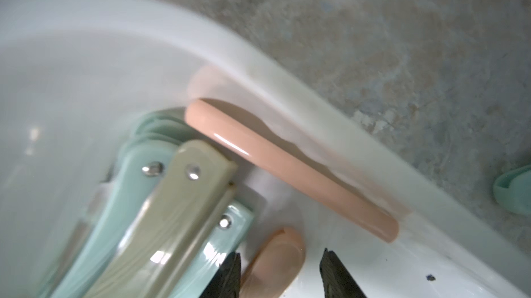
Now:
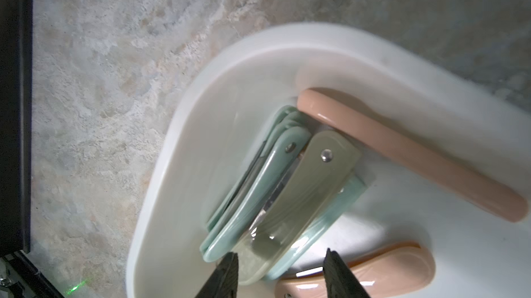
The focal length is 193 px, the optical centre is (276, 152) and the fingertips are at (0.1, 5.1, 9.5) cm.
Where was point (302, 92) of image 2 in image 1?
[192, 101]
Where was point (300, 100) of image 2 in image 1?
[190, 112]
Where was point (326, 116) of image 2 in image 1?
[220, 135]
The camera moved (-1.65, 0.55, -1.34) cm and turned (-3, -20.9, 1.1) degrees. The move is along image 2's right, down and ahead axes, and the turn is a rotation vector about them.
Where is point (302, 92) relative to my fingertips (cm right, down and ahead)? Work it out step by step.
Same point in image 1: (192, 101)
Lens distortion: small
With the camera's turn undone = (192, 101) rotated by (3, 20.9, -1.1) degrees = (266, 96)
Parallax in x = 266 − 302 = -36 px
Pixels from centre = 266 − 276 = -10 px
Depth = (focal length × move right − pixels from centre × move ahead) ÷ parallax = (193 × (-1.65) − (-10) × (-1.34)) ÷ (-36) = (-318.45 − 13.4) ÷ (-36) = -331.85 ÷ (-36) = 9.2 cm
Right of the camera ≈ 1.3 cm
Down from the camera ≈ -2.7 cm
Offset = (right, down, depth) − fingertips = (1.3, -2.7, 9.2) − (0.1, 5.1, 9.5) = (1.2, -7.8, -0.3) cm
Would the fingertips close on that exact spot? no
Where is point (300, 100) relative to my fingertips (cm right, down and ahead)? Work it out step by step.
Same point in image 1: (190, 112)
Lens distortion: small
With the camera's turn undone = (190, 112) rotated by (3, 20.9, -1.1) degrees = (264, 106)
Parallax in x = 264 − 300 = -36 px
Pixels from centre = 264 − 276 = -12 px
Depth = (focal length × move right − pixels from centre × move ahead) ÷ parallax = (193 × (-1.65) − (-12) × (-1.34)) ÷ (-36) = (-318.45 − 16.08) ÷ (-36) = -334.53 ÷ (-36) = 9.3 cm
Right of the camera ≈ 1.2 cm
Down from the camera ≈ -2.3 cm
Offset = (right, down, depth) − fingertips = (1.2, -2.3, 9.3) − (0.1, 5.1, 9.5) = (1.1, -7.4, -0.2) cm
Would the fingertips close on that exact spot? no
